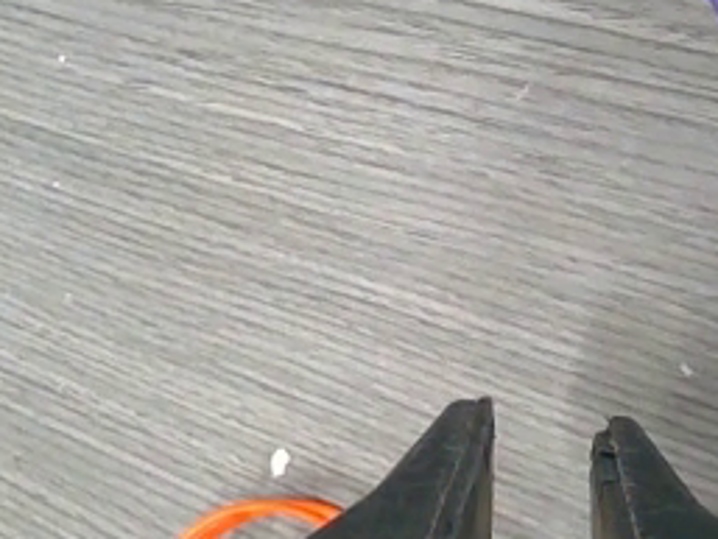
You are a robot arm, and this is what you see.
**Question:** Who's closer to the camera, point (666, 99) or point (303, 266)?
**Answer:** Point (666, 99).

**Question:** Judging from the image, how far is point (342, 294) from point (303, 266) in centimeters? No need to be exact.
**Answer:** It comes to 1 cm.

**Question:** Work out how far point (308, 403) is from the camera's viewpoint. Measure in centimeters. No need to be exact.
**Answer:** That's 21 cm.

